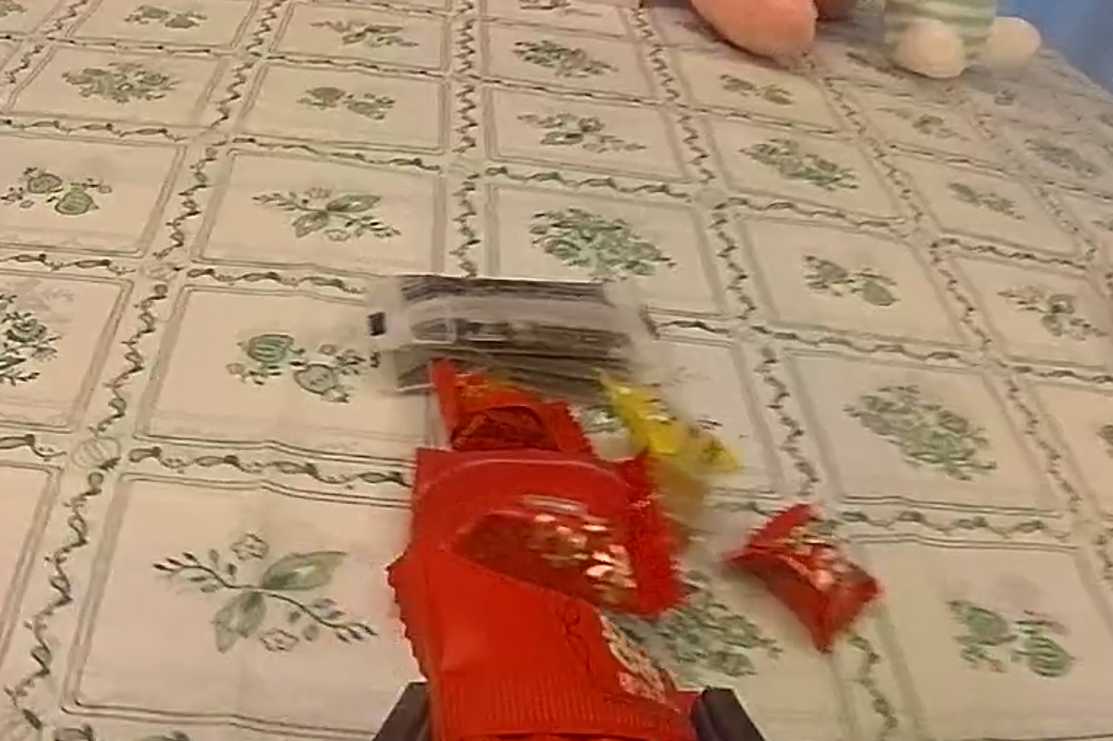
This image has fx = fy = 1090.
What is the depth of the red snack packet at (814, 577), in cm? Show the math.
True size ≈ 3.4 cm
Edges: (761, 528), (855, 615)
Size in pixels = √((855 - 761)² + (615 - 528)²) = 128 px
Distance = focal length × true size / size in pixels = 1090 × 3.4 / 128 = 29.0 cm
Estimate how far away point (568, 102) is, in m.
0.479
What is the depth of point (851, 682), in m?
0.267
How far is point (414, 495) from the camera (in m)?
0.266
